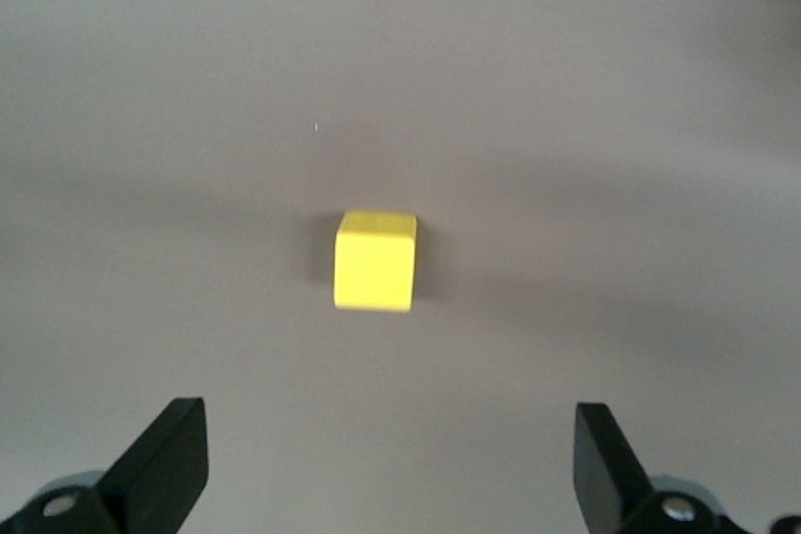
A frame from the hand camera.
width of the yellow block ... 51 millimeters
